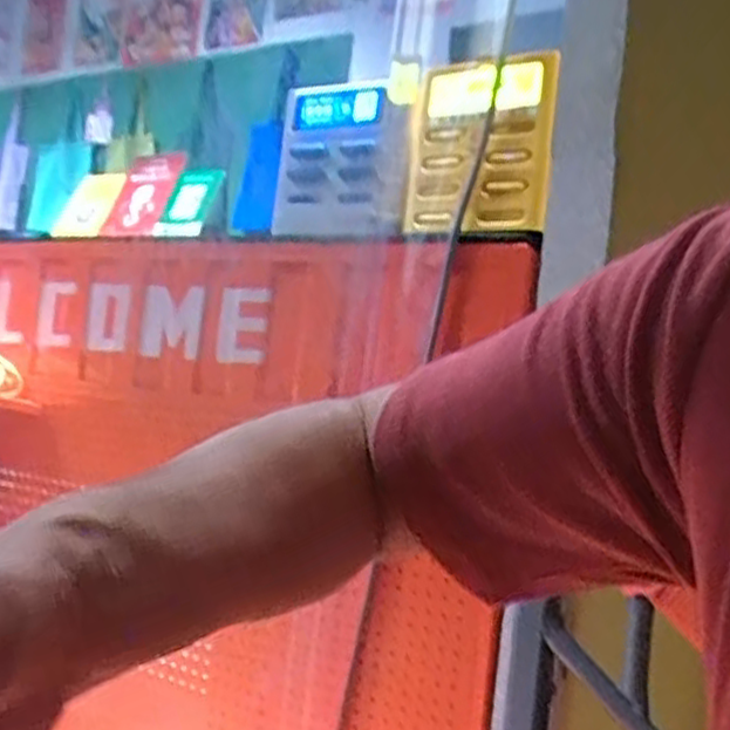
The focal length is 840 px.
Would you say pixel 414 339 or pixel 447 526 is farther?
pixel 414 339

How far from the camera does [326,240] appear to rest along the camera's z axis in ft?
4.530

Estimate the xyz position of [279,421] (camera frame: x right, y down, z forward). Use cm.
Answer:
(-3.7, 2.4, 35.8)

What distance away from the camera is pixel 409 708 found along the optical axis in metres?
1.210

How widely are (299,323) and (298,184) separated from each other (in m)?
0.228

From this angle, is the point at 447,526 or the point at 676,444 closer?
the point at 676,444

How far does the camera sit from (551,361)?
0.300 m

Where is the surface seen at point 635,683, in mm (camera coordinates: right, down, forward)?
(327, 385, 1017)

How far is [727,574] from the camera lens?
23.7 cm

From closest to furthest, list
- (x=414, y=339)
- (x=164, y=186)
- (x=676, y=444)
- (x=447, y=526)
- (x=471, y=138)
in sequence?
(x=676, y=444), (x=447, y=526), (x=414, y=339), (x=471, y=138), (x=164, y=186)

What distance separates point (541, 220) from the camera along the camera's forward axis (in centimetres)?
119.2

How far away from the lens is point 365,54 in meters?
2.643

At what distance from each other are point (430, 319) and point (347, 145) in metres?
0.382

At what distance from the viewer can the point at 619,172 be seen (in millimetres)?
1125

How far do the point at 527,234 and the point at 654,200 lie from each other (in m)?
0.175

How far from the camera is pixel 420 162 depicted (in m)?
1.278

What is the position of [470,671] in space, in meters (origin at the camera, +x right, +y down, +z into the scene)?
(0.150, 0.438, 1.195)

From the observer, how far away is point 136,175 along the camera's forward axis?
161.7 centimetres

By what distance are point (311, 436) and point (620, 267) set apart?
140 millimetres

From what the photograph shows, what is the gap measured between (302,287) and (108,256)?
0.456 m

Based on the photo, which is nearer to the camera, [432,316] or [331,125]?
[432,316]

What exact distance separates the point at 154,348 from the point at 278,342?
298mm

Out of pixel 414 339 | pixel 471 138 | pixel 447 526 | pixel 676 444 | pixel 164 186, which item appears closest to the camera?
pixel 676 444
